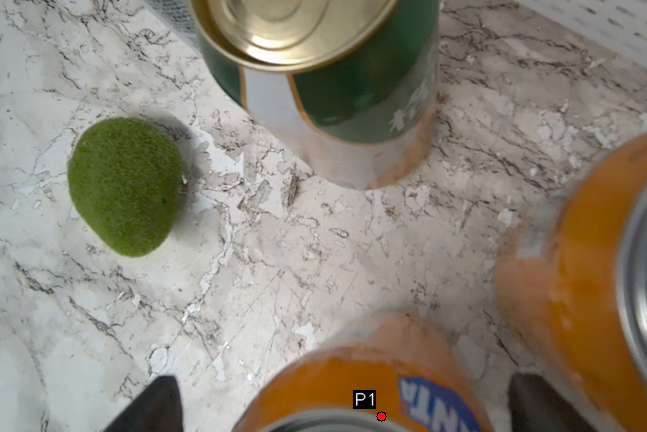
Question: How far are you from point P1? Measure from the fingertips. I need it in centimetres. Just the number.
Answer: 2.8

